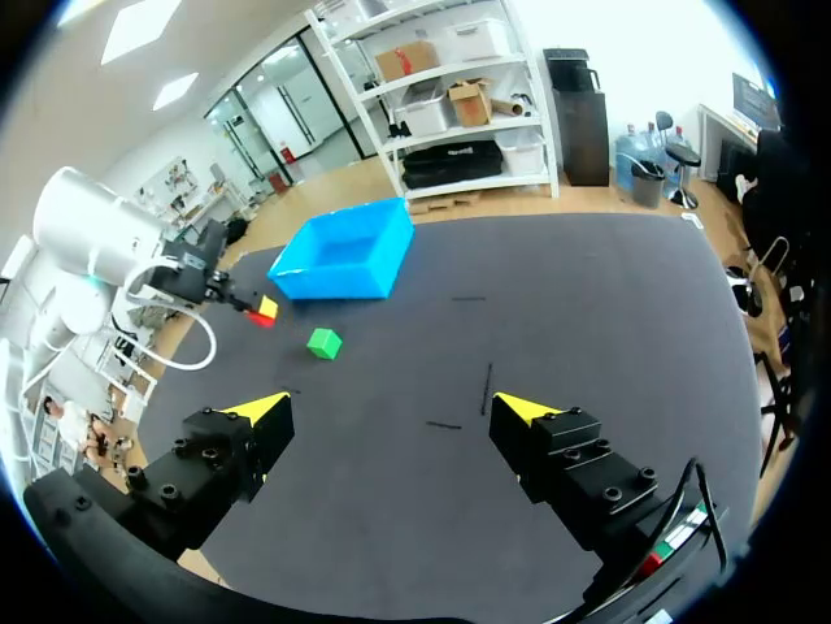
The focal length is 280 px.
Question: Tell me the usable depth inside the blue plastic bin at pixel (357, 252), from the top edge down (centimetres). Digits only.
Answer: 7.1

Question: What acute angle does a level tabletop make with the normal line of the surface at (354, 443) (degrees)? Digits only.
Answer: 90

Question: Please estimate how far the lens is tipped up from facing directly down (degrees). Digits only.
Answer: 43

